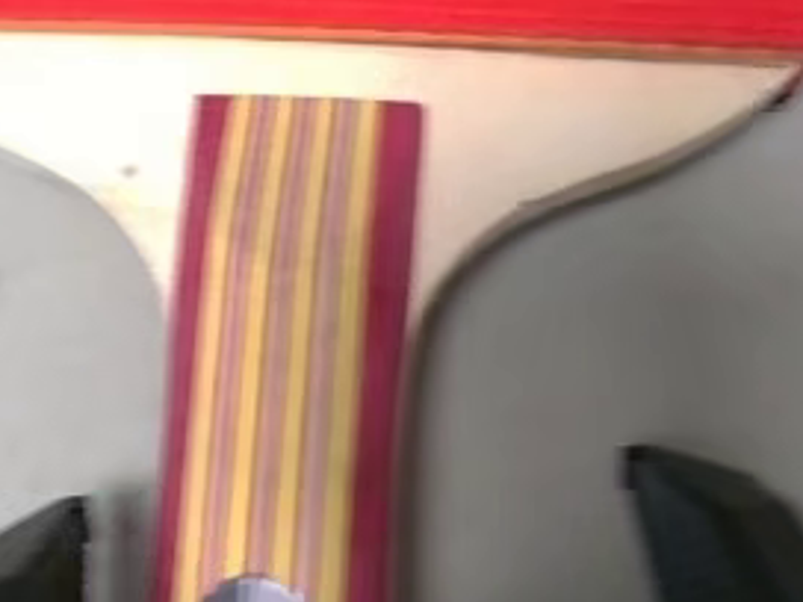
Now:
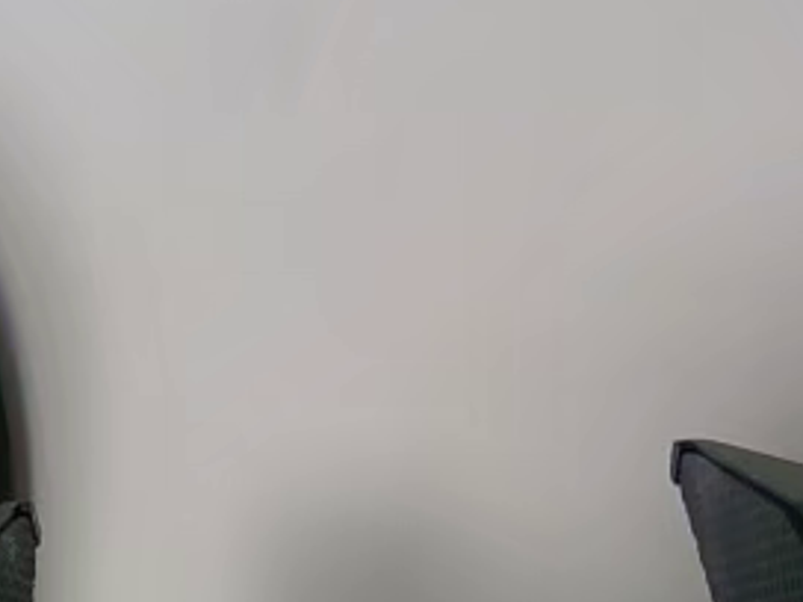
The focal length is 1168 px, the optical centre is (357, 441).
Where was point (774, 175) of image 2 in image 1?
out of view
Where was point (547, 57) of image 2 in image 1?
out of view
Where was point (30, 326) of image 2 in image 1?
out of view
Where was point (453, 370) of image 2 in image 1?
out of view
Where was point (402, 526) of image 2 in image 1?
out of view
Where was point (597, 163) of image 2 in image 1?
out of view
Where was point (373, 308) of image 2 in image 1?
out of view
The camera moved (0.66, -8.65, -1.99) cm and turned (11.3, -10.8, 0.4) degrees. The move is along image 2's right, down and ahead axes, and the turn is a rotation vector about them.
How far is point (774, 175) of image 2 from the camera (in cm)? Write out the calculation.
Match in image 1: out of view, so can't triangulate
Depth by eye ≈ 20.1 cm
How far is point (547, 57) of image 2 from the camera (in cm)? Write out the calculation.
Match in image 1: out of view, so can't triangulate
Depth by eye ≈ 21.7 cm
